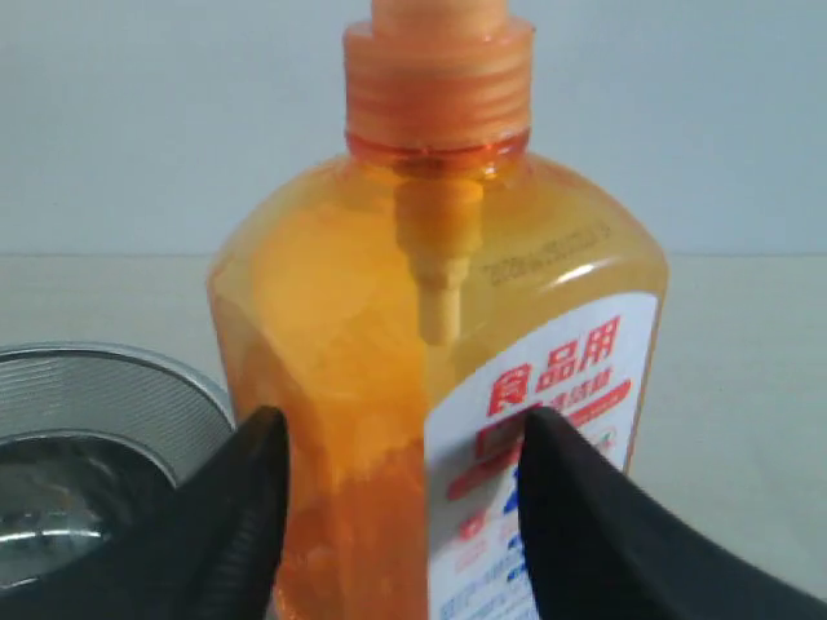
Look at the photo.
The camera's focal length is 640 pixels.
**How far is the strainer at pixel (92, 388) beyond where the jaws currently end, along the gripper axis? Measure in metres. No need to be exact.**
To be level with the strainer at pixel (92, 388), the gripper must still advance 0.15 metres.

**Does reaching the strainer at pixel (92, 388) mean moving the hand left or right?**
To bring the tool in line with the strainer at pixel (92, 388), nudge it left.

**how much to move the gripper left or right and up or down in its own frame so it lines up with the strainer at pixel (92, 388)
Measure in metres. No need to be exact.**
Aligning the claw with the strainer at pixel (92, 388) in the gripper frame takes 0.14 metres left and 0.07 metres down.

